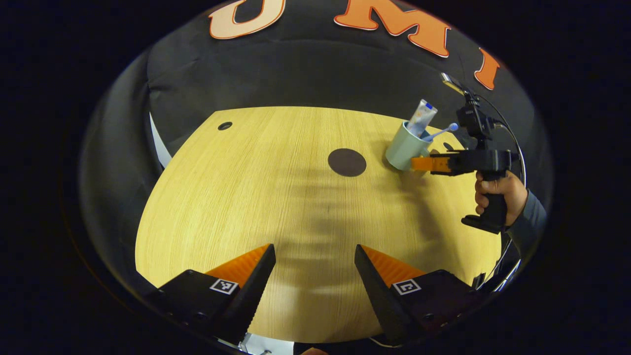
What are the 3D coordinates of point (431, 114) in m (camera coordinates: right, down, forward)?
(0.214, -0.137, 0.206)

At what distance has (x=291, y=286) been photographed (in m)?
0.173

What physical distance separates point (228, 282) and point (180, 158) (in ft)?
1.416

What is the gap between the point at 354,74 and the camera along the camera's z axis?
38.1 centimetres

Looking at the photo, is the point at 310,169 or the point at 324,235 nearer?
the point at 324,235

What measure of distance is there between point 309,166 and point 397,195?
0.185 metres

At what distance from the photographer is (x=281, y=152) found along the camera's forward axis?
0.331 m

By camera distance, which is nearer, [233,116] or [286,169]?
[286,169]

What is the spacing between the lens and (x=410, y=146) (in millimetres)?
254

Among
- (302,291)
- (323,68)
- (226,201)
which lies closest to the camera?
(302,291)

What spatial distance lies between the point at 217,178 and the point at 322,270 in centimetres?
27.5

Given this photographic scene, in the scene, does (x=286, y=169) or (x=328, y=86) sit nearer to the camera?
(x=286, y=169)

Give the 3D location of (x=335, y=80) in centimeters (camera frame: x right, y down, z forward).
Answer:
(6.8, -36.6, 40.7)

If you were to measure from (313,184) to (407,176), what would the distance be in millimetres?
212

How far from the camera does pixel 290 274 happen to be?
18.5cm

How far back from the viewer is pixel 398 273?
83mm

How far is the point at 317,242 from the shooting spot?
219mm

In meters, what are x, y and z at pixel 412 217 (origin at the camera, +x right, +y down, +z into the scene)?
(0.184, 0.079, 0.248)

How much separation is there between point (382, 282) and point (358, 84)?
0.559 metres

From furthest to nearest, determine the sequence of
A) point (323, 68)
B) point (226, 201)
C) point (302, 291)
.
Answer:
point (323, 68)
point (226, 201)
point (302, 291)

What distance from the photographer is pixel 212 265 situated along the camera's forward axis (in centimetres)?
17.6

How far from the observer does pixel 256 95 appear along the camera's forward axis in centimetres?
45.1

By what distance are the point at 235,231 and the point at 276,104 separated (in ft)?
1.603
